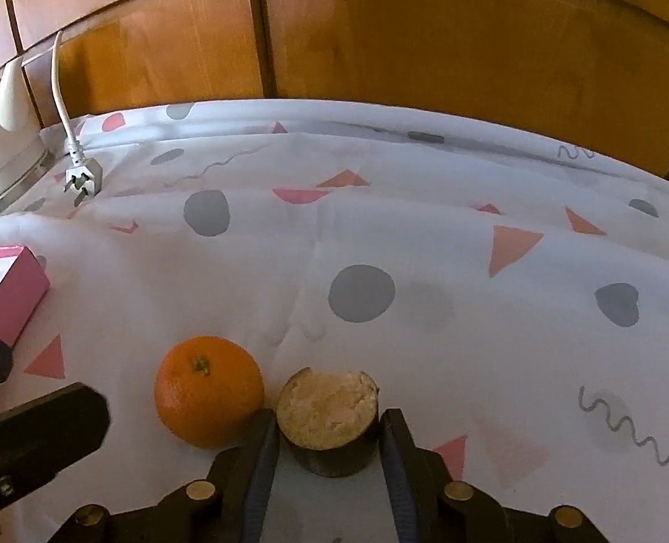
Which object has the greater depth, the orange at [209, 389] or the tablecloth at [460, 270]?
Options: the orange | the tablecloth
the tablecloth
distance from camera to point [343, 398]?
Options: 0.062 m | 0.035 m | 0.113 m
0.113 m
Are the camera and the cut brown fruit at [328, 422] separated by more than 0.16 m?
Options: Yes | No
No
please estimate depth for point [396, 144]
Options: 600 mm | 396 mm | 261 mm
261 mm
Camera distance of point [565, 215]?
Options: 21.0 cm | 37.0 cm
21.0 cm
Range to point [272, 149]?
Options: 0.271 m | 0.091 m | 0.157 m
0.271 m
